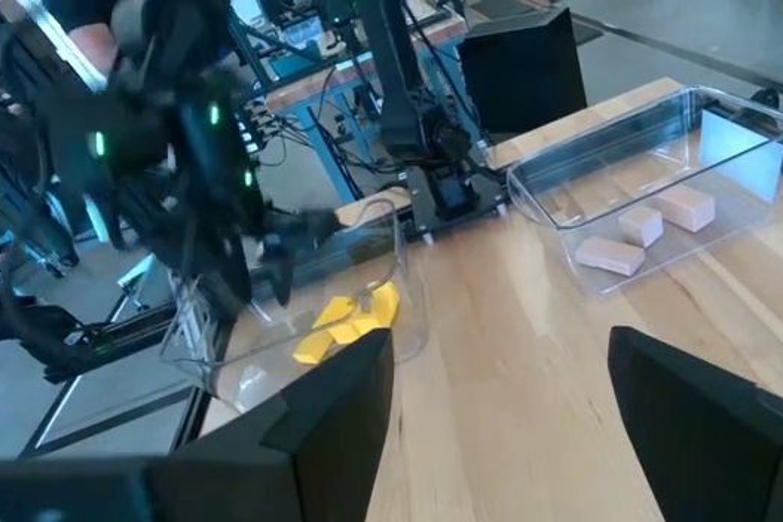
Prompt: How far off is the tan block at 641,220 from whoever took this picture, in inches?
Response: Looks like 19.0 in.

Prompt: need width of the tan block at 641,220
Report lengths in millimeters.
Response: Probably around 42 mm.

